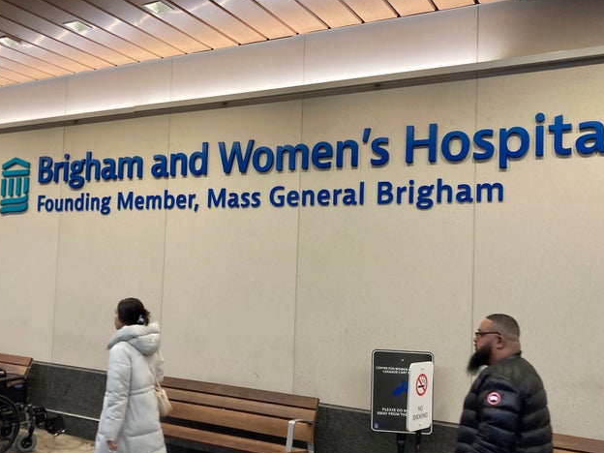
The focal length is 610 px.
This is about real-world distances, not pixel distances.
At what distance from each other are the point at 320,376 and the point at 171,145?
9.51ft

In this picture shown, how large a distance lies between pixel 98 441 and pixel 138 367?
52cm

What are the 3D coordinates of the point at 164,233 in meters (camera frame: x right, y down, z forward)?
(-1.47, 0.08, 6.44)

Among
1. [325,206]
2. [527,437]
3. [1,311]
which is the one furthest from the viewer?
[1,311]

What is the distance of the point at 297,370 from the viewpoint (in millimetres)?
5582

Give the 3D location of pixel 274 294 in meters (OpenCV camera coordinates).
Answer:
(-0.26, 0.65, 5.76)

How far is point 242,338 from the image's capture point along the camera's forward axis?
590 centimetres

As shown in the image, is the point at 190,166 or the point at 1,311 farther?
the point at 1,311

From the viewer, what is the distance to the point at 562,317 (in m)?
4.57

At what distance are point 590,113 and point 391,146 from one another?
159cm

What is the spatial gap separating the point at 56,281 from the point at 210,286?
221 centimetres

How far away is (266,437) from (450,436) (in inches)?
67.6

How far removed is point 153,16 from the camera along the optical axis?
550cm

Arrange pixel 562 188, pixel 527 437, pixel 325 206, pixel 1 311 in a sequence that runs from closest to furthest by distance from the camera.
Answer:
pixel 527 437 < pixel 562 188 < pixel 325 206 < pixel 1 311

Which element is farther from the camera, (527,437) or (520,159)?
(520,159)

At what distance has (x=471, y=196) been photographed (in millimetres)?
4943

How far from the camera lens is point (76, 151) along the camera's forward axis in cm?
717

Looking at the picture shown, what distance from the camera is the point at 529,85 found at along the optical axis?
4.79m

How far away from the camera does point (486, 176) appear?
16.1ft

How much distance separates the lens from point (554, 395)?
4.57 meters

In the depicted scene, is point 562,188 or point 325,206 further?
point 325,206

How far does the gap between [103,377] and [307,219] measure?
2976 millimetres

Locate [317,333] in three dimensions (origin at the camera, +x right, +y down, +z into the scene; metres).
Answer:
(0.15, 0.97, 5.50)
